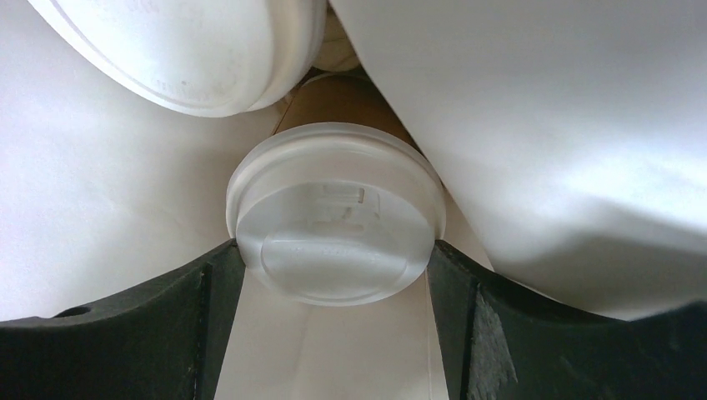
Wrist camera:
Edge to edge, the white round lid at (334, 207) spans 8 cm.
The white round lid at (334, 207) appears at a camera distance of 12 cm.
